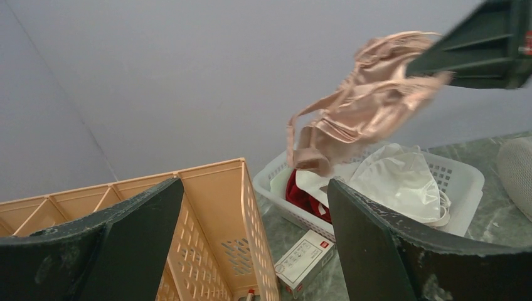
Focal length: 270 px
Seen from the camera, the bra lies at a depth of 28.0 centimetres.
To grasp the bra, the jaws have to slide right.
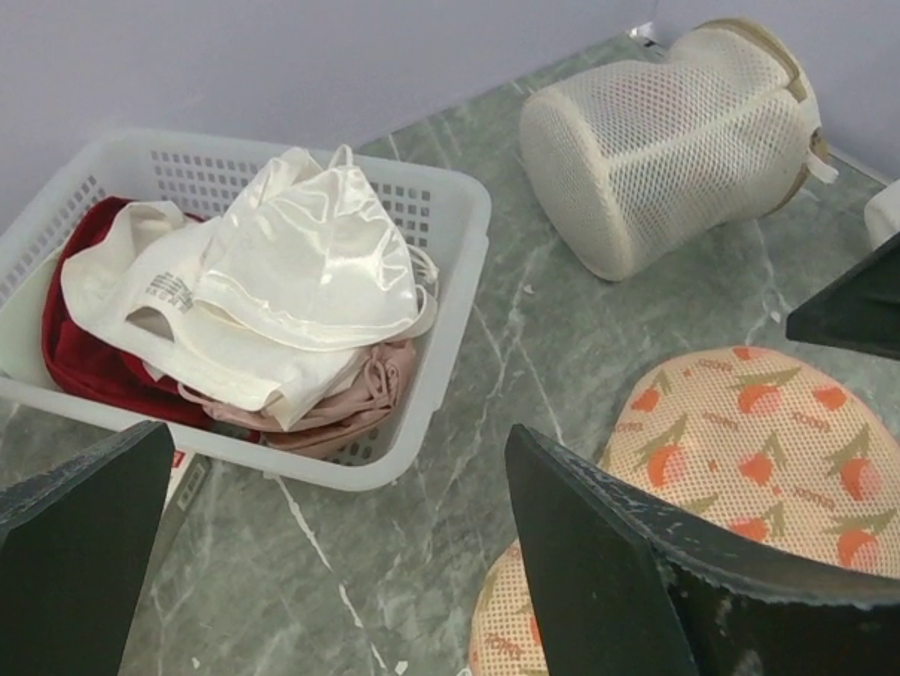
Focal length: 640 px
Seen from the camera, the dusty-pink strappy cloth located at (359,402) lies at a depth of 42.9 centimetres.
To grasp the dark red garment located at (84,365), the jaws have to slide left.
